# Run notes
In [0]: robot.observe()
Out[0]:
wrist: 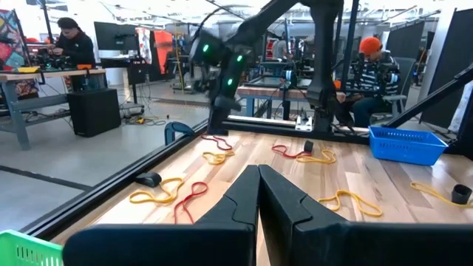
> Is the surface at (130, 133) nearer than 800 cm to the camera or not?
yes
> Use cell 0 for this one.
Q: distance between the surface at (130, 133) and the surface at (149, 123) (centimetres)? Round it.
They're about 52 cm apart.
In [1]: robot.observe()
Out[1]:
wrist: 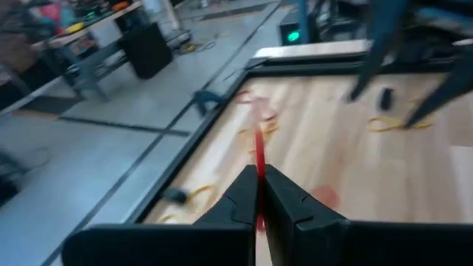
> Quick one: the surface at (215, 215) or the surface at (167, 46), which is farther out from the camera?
The surface at (167, 46) is further.
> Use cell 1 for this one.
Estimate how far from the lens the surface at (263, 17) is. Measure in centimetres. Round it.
399 cm from the camera.
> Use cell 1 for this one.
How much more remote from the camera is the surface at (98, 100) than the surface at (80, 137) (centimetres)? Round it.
It's 68 cm deeper.
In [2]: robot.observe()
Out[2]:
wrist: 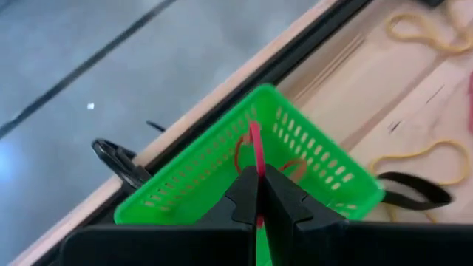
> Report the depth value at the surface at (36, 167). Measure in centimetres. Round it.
I'd estimate 131 cm.
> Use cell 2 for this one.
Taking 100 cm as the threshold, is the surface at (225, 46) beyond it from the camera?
yes
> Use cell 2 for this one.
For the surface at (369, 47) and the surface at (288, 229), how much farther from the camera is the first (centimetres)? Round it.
It's 18 cm farther away.
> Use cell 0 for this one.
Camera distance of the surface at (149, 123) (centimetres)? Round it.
Somewhere near 388 cm.
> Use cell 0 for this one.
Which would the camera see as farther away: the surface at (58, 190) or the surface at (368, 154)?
The surface at (58, 190) is deeper.
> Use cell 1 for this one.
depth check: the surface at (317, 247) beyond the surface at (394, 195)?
no
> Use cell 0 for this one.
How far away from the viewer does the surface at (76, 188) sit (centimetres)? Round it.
Looks like 203 cm.
